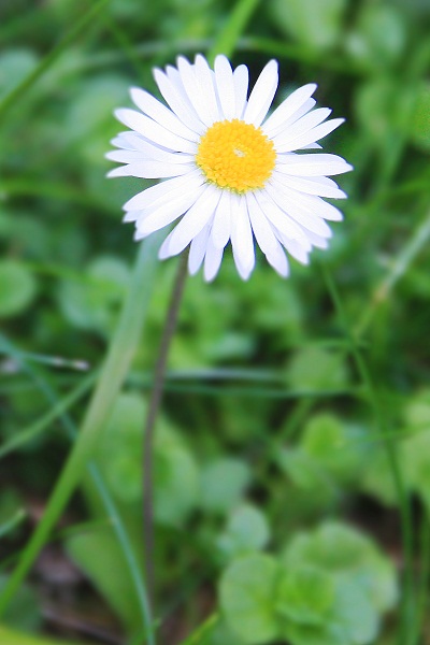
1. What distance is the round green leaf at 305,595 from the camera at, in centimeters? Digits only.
14.4
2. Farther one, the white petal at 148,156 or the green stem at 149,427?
green stem
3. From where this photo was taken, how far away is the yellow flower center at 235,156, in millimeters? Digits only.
114
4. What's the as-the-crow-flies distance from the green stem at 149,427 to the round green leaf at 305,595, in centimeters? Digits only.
3.0
